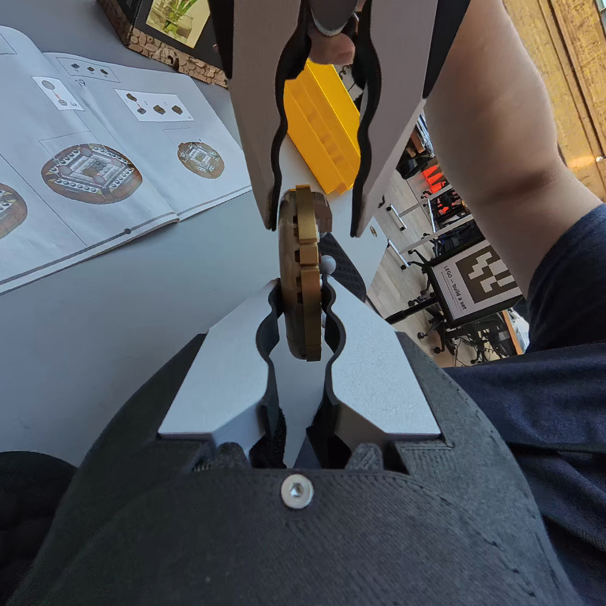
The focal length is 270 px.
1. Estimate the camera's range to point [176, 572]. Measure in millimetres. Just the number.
41
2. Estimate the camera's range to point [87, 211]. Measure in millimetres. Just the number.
218
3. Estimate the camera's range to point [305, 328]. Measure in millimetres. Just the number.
128
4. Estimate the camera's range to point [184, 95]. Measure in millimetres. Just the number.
364
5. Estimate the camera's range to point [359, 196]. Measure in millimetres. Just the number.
130
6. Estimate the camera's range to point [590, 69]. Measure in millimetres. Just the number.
4380
